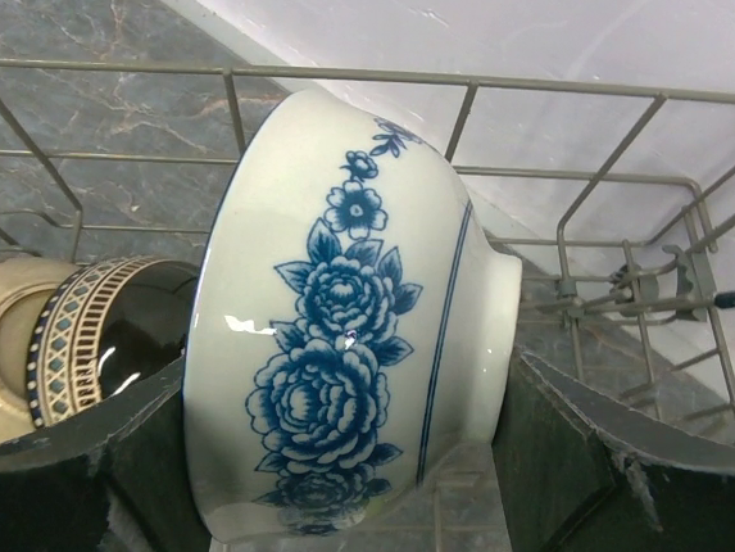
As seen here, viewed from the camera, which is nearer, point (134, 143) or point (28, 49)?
point (134, 143)

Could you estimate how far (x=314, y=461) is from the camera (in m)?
0.10

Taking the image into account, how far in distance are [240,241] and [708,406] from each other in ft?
1.21

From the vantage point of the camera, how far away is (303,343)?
0.10 m

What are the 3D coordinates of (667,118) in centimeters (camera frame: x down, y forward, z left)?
(-8.6, 30.2, -16.4)

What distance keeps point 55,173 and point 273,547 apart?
24.2 centimetres

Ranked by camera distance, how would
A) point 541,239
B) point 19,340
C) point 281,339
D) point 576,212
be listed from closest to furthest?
point 281,339 < point 19,340 < point 576,212 < point 541,239

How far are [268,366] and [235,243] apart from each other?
0.02 m

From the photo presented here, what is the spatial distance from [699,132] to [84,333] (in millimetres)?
316

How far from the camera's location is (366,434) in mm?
103

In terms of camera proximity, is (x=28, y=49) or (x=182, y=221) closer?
(x=182, y=221)

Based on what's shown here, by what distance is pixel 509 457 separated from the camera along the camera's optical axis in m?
0.12

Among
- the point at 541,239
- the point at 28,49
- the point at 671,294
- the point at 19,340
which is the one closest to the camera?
the point at 19,340

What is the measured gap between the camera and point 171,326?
0.23m

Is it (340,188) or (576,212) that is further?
(576,212)

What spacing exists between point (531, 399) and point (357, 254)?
42 mm

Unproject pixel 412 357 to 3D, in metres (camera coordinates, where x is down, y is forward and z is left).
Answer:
(0.015, 0.103, -0.008)

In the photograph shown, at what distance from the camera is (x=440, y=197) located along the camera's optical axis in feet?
0.37

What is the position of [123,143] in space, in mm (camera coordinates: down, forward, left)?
(-100, 417, 184)

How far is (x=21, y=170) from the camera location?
0.40 meters

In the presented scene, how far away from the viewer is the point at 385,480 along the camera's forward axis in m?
0.11

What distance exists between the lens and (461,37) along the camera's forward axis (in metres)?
0.35

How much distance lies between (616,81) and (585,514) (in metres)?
0.29
